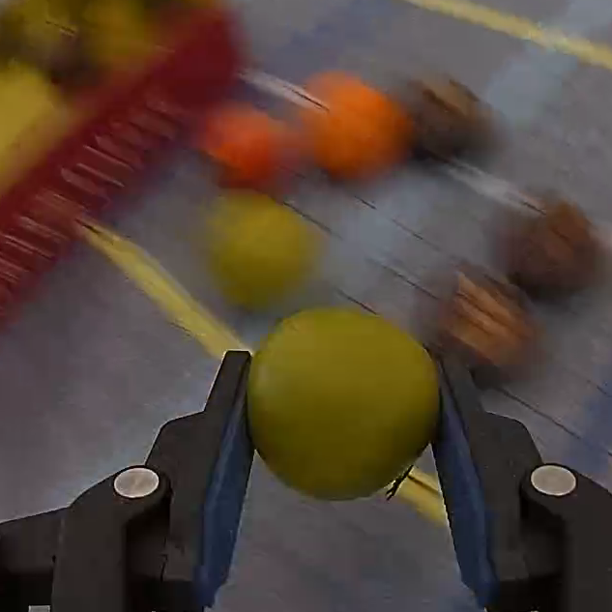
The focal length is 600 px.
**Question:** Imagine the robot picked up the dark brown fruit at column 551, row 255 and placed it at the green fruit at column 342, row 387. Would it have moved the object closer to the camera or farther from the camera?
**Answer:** closer

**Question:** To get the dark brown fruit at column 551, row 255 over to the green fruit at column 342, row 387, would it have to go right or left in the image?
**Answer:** left

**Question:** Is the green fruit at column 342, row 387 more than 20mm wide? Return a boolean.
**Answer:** true

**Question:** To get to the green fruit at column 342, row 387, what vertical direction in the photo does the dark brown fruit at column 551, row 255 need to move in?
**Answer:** down

